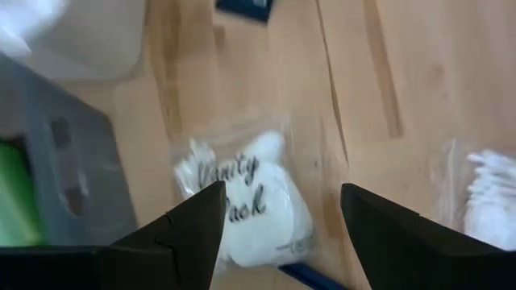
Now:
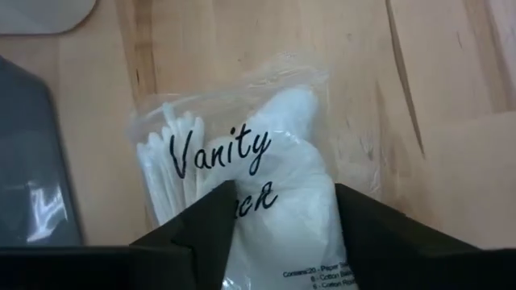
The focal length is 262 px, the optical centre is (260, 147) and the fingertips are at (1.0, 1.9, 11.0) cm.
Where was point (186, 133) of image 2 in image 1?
[206, 159]
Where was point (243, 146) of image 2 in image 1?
[241, 167]
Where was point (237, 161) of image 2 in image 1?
[237, 176]
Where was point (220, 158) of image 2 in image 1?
[226, 174]
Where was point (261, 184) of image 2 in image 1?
[254, 191]
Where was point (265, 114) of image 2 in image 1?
[253, 148]
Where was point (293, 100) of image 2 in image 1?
[270, 140]
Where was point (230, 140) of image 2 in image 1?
[233, 163]
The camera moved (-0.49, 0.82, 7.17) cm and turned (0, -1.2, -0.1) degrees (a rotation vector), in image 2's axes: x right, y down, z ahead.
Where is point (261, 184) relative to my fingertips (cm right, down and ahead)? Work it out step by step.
In image 1: (254, 191)
Lens distortion: small
With the camera's turn undone = (254, 191) rotated by (0, 1.2, 0.1) degrees = (259, 191)
Parallax in y = 191 - 184 = 7 px, too small to triangulate
Depth by eye ≈ 10.2 cm
Right of the camera = (x - centre x) × depth / focal length = (261 - 260) × 10.2 / 262 = 0.0 cm
Down from the camera = (y - centre y) × depth / focal length = (184 - 147) × 10.2 / 262 = 1.4 cm
Offset = (right, down, depth) - fingertips = (0.0, 1.4, 10.2) - (1.0, 1.9, 11.0) = (-1.0, -0.5, -0.8) cm
Is that point where the fingertips would close? yes
